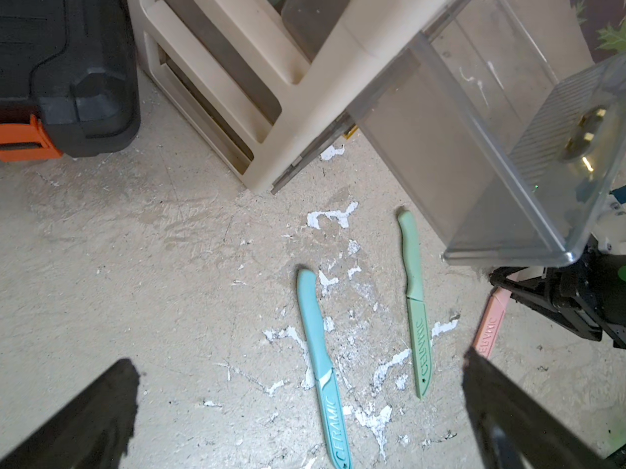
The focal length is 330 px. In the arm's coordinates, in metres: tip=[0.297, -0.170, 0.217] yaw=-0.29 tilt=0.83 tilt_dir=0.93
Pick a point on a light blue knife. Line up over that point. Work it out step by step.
Light blue knife: pixel (329, 397)
Spot straight below the gripper: (218, 324)
Gap right in the picture ≈ 0.099 m
Gap up in the picture ≈ -0.058 m
Picture right, in the arm's axes = (cos(yaw), sin(yaw)) = (cos(-0.29), sin(-0.29)) = (0.958, -0.286)
Picture up, in the arm's axes = (-sin(yaw), cos(yaw)) = (0.286, 0.958)
Move = gap right * picture right + gap up * picture up = 0.099 * (0.958, -0.286) + (-0.058) * (0.286, 0.958) = (0.078, -0.084) m
Goal = tip + move = (0.297, -0.170) + (0.078, -0.084) = (0.375, -0.254) m
Length of the move = sqrt(0.078^2 + (-0.084)^2) = 0.115 m
Lined up already (within 0.02 m)? 0.115 >= 0.02, so no
